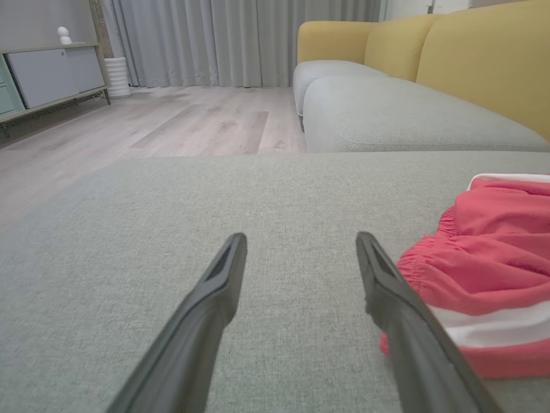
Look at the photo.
Looking at this photo, what's the depth of the shorts at (x=528, y=269)? (Unit: cm) A rough figure will do.
Answer: ~16 cm
Distance from the spot at (x=376, y=172) to the shorts at (x=528, y=269)? (Unit: cm) A rough figure will do.
Answer: ~22 cm
Tell me how much more distant the spot at (x=184, y=207) is than the spot at (x=373, y=377). (Unit: cm) A rough figure will do.
Answer: ~16 cm
quick check: the spot at (x=503, y=220) or the spot at (x=376, y=172) closer to cam?
Answer: The spot at (x=503, y=220)
Is the spot at (x=478, y=225) located more distant from the camera compared to the spot at (x=85, y=69)? True or false?
Answer: False
